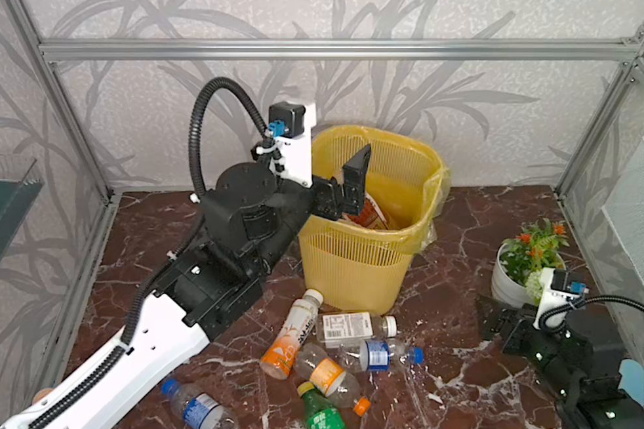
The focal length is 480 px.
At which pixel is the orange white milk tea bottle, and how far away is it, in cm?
(277, 361), 87.7 cm
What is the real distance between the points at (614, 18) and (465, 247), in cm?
53.7
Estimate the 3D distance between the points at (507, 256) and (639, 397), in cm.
34.2
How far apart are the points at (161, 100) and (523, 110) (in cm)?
81.9
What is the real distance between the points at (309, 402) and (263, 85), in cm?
65.7
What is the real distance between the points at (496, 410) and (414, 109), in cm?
65.1
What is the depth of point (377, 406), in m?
0.886
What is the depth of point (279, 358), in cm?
88.5
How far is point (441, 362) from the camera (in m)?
0.937
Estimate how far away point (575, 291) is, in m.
0.667
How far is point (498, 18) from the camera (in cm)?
94.3
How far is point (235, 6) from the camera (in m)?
0.916
